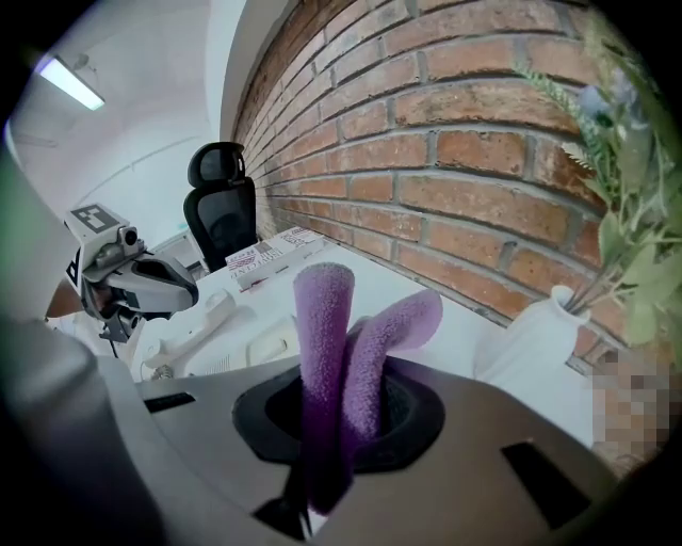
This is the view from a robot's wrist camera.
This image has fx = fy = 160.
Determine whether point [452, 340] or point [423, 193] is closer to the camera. Point [452, 340]
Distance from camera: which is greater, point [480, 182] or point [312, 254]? Point [312, 254]
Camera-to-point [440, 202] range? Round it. Around 19 cm
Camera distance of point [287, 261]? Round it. Around 38 cm
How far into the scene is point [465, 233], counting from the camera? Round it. Around 18 cm
